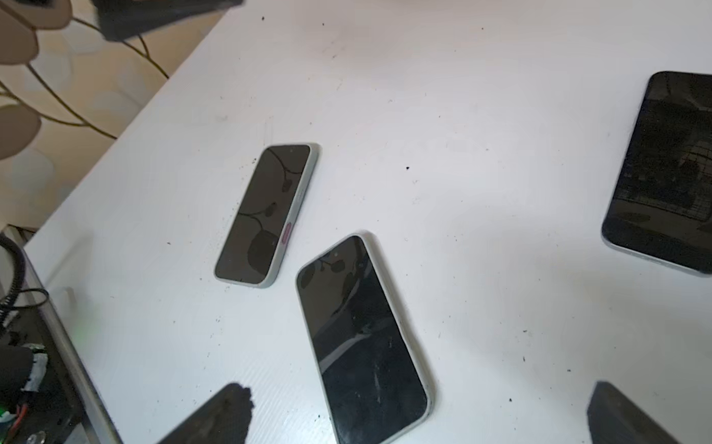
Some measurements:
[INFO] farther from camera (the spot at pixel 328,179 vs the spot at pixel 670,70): spot at pixel 328,179
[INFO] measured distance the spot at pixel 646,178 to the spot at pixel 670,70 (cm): 10.4
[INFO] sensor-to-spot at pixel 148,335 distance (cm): 39.5
